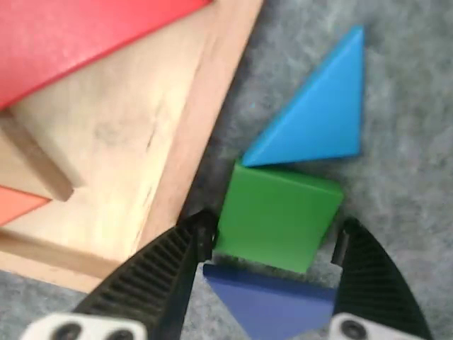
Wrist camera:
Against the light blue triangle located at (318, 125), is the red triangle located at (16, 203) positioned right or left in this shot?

Left.

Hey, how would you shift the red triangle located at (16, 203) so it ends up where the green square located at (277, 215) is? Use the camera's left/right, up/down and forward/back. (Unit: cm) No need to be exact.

Right: 9 cm; down: 0 cm; back: 0 cm.

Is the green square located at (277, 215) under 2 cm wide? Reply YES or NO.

NO.

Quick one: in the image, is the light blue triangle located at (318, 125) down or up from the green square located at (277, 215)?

Up.

